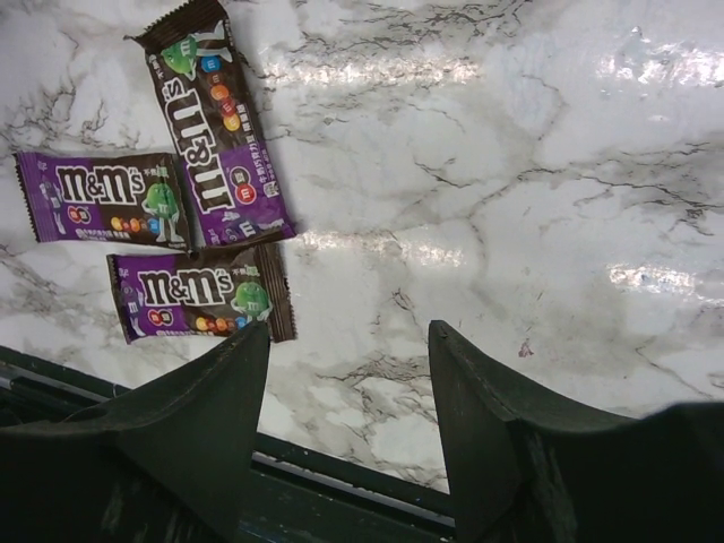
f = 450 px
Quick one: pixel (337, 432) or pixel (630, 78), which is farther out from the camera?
pixel (337, 432)
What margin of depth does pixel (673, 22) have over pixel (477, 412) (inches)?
3.2
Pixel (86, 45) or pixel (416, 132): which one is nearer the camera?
pixel (416, 132)
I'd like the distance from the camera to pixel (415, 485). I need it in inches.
11.1
